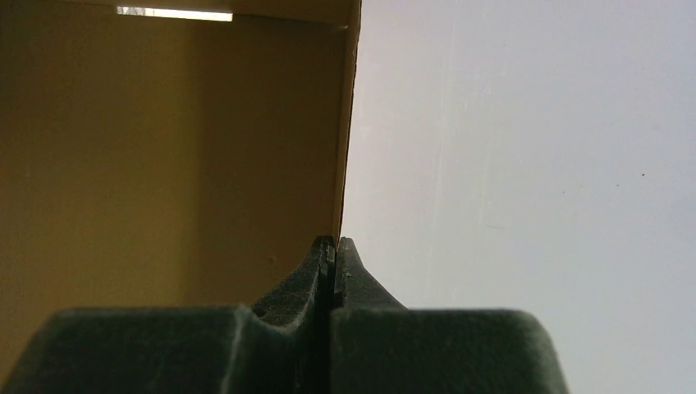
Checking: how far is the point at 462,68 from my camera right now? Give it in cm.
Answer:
51.8cm
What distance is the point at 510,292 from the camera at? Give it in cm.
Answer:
52.9cm
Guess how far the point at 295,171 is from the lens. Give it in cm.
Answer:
19.2cm
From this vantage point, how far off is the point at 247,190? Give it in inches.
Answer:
7.7in
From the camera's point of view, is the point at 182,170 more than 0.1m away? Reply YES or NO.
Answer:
YES
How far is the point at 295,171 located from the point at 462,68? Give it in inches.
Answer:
16.5in
